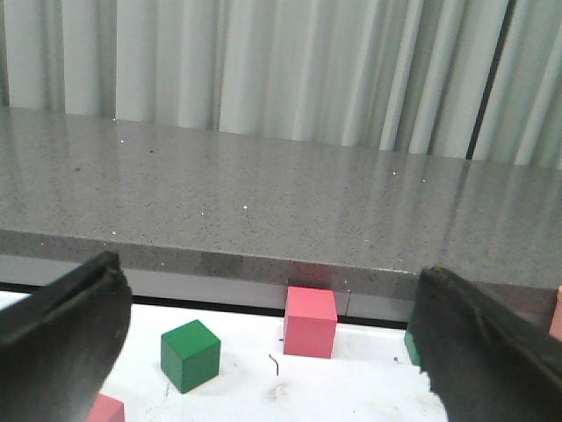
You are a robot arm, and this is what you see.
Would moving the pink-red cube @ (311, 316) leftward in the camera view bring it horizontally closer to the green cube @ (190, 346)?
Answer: yes
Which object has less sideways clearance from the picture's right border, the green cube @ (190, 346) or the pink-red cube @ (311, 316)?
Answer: the pink-red cube
